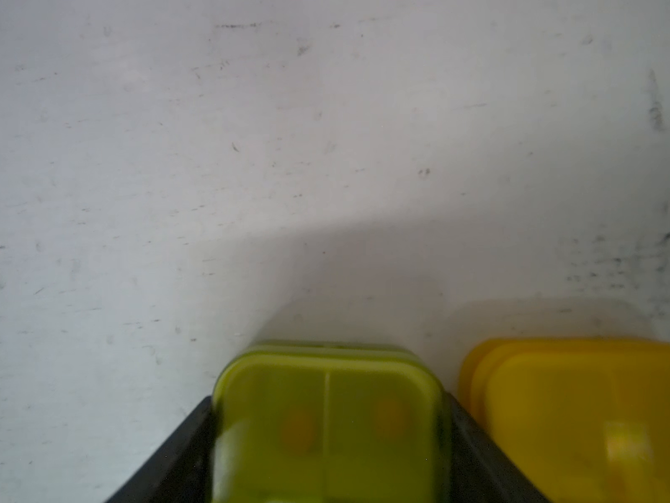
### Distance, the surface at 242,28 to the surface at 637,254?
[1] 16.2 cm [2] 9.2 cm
[1]

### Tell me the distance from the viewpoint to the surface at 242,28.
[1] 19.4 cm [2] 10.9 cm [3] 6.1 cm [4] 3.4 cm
[2]

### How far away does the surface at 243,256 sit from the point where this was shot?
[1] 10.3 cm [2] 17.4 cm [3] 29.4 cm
[1]

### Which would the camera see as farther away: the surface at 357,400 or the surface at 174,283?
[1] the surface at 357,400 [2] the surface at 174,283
[2]

